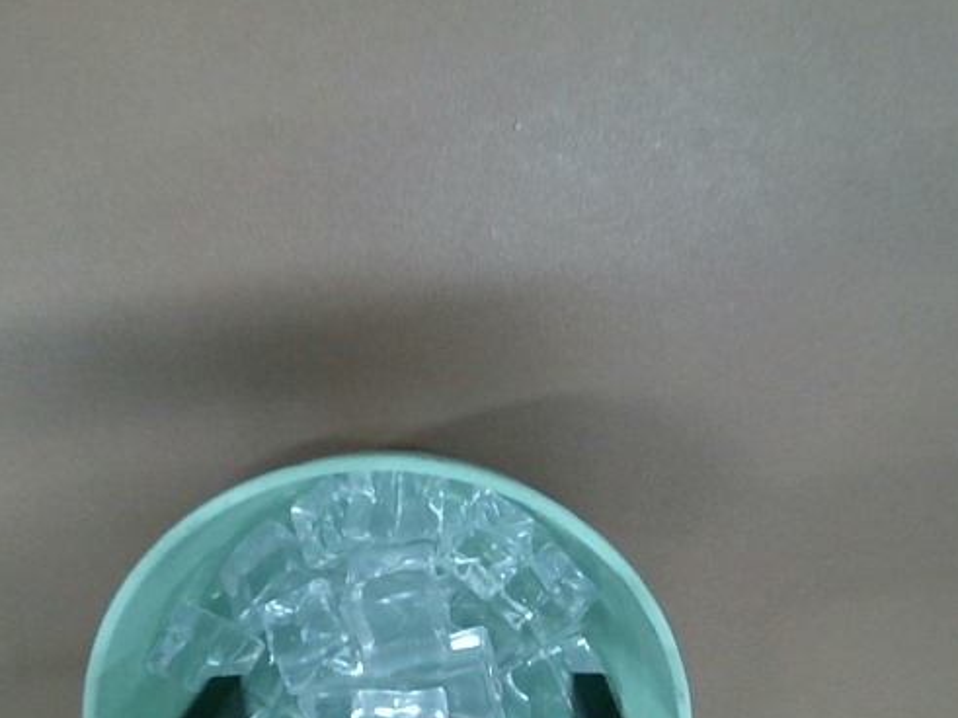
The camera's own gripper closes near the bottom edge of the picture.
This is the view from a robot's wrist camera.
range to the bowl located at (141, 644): 17 centimetres
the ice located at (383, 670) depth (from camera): 19 centimetres
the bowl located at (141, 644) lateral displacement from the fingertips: 6 centimetres to the left
